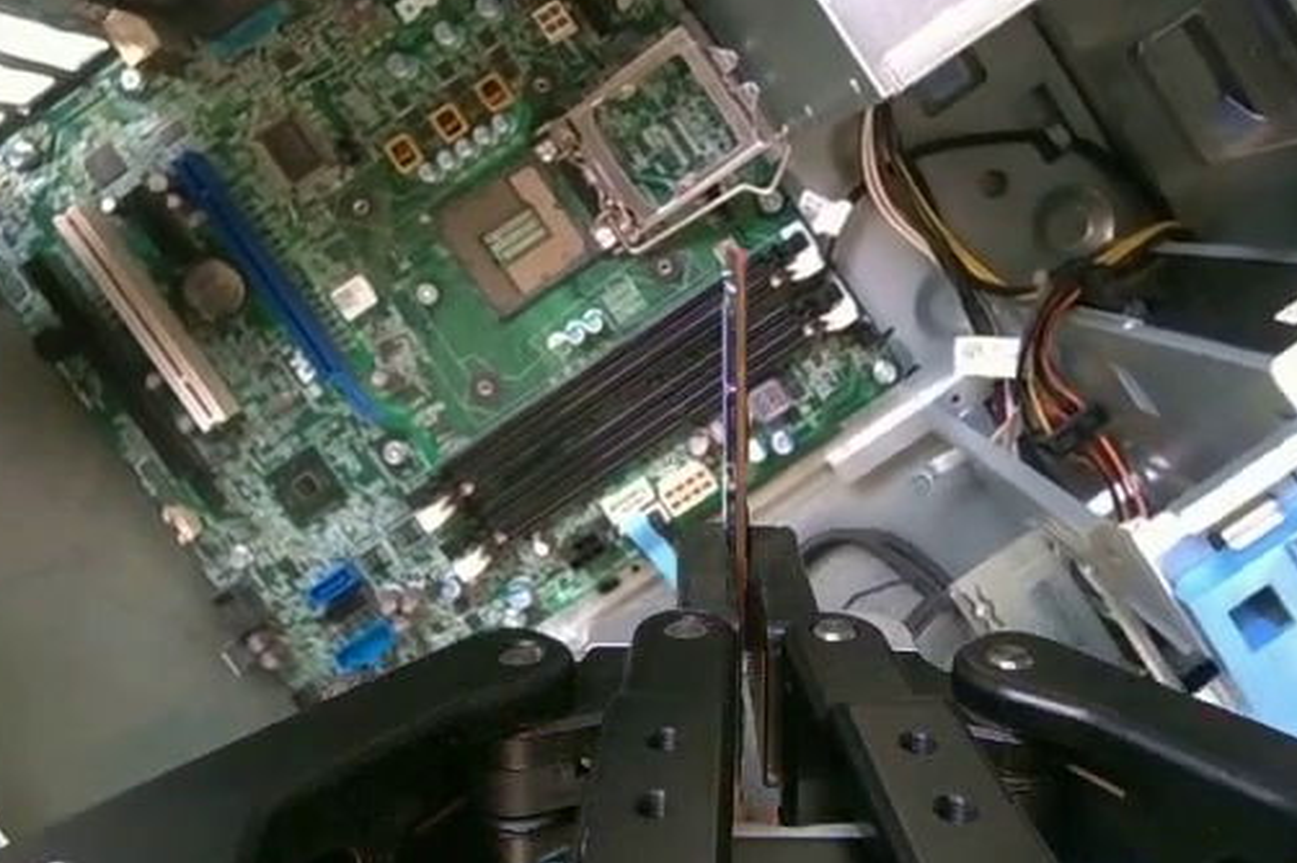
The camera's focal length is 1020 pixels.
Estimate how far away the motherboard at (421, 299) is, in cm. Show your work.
Real size ≈ 24.7 cm
Edge pixels: (143, 479), (747, 90)
Size in pixels = √((747 - 143)² + (479 - 90)²) = 718 px
Depth = focal length × real size / size in pixels = 1020 × 24.7 / 718 = 35.1 cm
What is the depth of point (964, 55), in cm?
35.9
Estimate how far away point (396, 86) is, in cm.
34.6
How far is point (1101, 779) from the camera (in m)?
0.096
